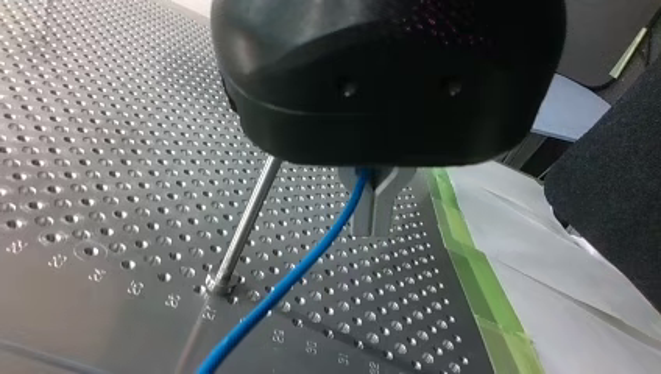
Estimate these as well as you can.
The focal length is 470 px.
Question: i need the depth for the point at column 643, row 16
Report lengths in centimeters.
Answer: 113.4 centimeters

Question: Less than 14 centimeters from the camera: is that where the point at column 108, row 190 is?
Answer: No

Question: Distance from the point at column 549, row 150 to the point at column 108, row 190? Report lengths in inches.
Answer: 51.1 inches

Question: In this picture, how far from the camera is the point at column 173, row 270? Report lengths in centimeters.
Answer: 27.0 centimeters

